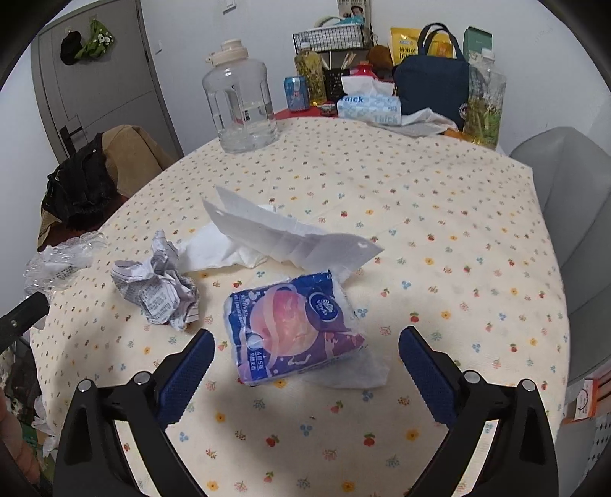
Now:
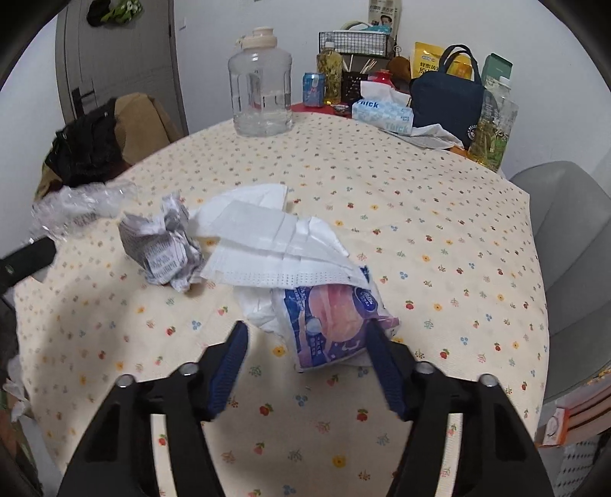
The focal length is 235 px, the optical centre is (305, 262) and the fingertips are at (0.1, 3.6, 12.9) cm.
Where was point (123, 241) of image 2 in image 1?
[118, 286]
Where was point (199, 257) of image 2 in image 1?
[193, 294]
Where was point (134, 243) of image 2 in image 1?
[129, 287]
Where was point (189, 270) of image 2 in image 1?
[185, 309]
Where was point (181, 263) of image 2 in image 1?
[175, 305]
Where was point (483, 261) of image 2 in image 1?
[491, 253]
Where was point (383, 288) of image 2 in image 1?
[384, 303]
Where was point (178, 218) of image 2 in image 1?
[166, 258]
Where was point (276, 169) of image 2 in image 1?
[265, 185]
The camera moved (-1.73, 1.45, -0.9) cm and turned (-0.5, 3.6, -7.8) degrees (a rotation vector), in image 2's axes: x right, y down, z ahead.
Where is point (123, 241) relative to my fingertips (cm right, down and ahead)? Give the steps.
Match in image 1: (118, 286)
Lens distortion: too large to triangulate
Depth by eye ≈ 14.4 cm
Right of the camera ≈ -14.4 cm
Down from the camera ≈ -1.6 cm
From the fingertips = (right, down, depth) - fingertips = (-14.4, -1.6, 14.4) - (0.1, 3.6, 12.9) = (-14.5, -5.2, 1.5) cm
Would the fingertips close on that exact spot? no
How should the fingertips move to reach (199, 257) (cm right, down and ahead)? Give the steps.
Match in image 1: (193, 294)
Lens distortion: too large to triangulate
Depth by eye ≈ 16.3 cm
Right of the camera ≈ -7.9 cm
Down from the camera ≈ -0.3 cm
From the fingertips = (right, down, depth) - fingertips = (-7.9, -0.3, 16.3) - (0.1, 3.6, 12.9) = (-8.0, -3.9, 3.4) cm
Would the fingertips close on that exact spot? no
